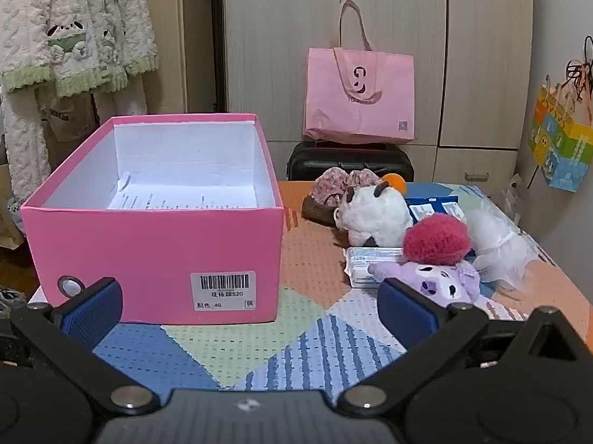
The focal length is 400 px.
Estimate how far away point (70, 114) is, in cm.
136.0
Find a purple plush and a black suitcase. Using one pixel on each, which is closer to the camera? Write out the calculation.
Purple plush: at (444, 286), depth ≈ 30.1 cm
Black suitcase: at (310, 158), depth ≈ 109.0 cm
Depths: 30.1 < 109.0
Answer: purple plush
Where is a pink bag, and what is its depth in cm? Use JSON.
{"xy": [358, 94], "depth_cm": 106.8}
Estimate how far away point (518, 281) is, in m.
0.320
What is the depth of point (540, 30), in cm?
99.3
